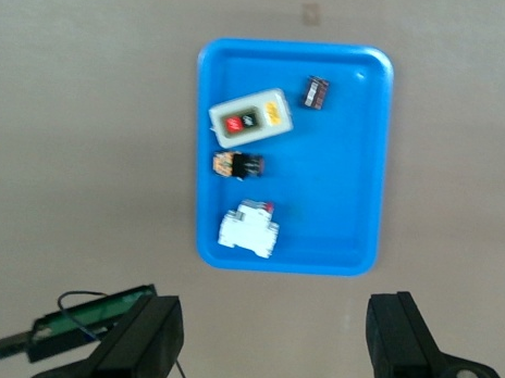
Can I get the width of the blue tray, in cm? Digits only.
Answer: 26.2
